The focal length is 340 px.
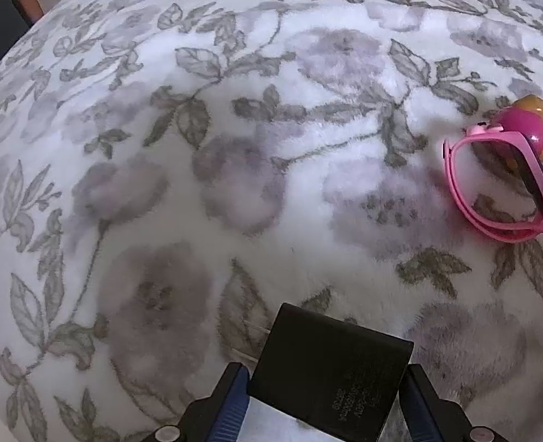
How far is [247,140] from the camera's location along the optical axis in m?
0.185

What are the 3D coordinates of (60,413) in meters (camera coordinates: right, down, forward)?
(-0.124, 0.098, 0.138)

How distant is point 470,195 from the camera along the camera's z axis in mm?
157

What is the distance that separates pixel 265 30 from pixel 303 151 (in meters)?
0.120

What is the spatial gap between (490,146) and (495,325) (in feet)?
0.350

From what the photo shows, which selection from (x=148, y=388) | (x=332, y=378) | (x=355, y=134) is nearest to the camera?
(x=332, y=378)

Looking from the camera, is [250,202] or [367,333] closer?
[367,333]

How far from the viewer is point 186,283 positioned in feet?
0.514

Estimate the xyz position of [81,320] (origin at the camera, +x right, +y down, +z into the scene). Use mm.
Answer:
(-106, 48, 157)

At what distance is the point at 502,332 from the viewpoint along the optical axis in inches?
4.98

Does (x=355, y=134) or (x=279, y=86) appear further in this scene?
(x=279, y=86)

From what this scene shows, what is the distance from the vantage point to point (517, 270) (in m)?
0.137

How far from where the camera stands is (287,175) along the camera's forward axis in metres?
0.173

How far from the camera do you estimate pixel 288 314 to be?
0.116 m

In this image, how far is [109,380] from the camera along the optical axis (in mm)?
143

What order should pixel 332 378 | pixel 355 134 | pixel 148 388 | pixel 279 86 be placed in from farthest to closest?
pixel 279 86
pixel 355 134
pixel 148 388
pixel 332 378

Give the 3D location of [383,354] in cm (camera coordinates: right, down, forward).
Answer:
(3.7, 4.4, 10.0)

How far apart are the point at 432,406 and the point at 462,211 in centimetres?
10.3

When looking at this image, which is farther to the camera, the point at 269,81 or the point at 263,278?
the point at 269,81

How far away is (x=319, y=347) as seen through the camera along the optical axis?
108mm

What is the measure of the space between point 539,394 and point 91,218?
0.264 metres

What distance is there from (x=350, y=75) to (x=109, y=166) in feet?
0.526

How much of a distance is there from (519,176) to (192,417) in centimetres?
20.3
